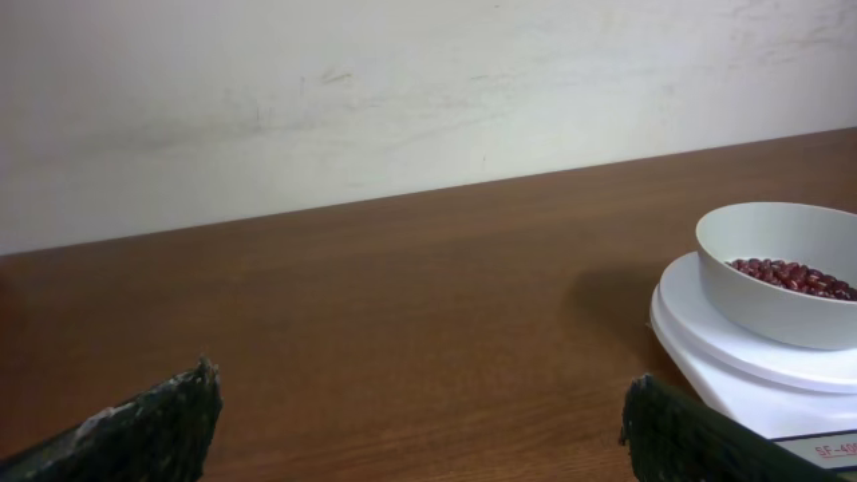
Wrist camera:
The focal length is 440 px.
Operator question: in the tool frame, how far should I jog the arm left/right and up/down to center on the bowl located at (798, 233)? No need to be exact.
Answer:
27 centimetres right, 6 centimetres down
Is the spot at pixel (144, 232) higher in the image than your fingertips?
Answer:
yes
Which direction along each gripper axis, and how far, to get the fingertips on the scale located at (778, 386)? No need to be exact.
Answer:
21 centimetres right, 12 centimetres down, 12 centimetres forward
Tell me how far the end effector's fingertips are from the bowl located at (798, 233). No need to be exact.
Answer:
around 35 centimetres
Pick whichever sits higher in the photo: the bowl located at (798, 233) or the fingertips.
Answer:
the bowl located at (798, 233)
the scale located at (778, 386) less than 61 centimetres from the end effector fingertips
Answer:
yes
